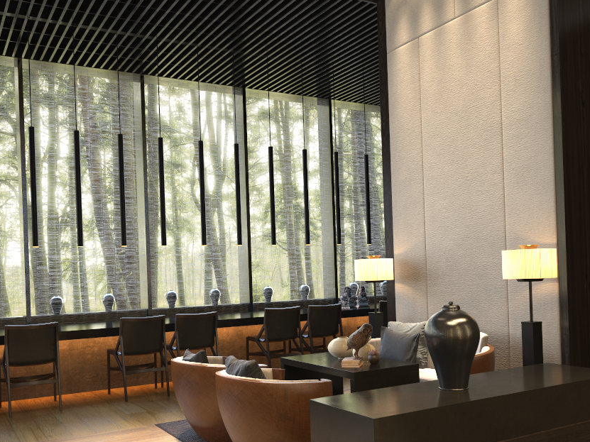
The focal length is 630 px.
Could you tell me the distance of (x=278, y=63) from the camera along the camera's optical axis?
846 cm

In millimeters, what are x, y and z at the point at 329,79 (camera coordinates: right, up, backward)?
(486, 1993, -9108)

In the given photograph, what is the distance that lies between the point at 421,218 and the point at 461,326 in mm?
2655

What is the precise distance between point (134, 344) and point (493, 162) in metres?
3.84

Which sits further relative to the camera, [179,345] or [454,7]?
[179,345]

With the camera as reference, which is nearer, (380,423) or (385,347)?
(380,423)

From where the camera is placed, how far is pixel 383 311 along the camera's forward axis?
25.7 feet

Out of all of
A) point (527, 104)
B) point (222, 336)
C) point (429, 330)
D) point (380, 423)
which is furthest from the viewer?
point (222, 336)

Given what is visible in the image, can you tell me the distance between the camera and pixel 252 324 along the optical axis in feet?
24.3

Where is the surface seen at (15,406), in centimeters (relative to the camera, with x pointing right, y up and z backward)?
(-272, -181, -603)

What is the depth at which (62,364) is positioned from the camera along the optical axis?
6.62 metres

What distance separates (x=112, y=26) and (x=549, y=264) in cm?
516

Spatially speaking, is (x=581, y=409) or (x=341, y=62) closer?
(x=581, y=409)

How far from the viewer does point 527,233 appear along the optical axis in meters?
4.88

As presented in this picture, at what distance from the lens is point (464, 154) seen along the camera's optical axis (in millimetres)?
5489

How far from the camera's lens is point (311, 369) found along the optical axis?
466 cm

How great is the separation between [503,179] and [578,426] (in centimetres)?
221

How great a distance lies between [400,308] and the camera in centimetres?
619

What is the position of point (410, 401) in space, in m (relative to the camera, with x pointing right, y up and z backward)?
(0.60, -0.93, -3.17)

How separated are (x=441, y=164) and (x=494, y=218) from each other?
0.81 meters

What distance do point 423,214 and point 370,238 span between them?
2888 millimetres

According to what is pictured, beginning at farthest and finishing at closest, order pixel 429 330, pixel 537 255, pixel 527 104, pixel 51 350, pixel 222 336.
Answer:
pixel 222 336 > pixel 51 350 > pixel 527 104 > pixel 537 255 > pixel 429 330

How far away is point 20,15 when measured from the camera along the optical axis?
22.3 feet
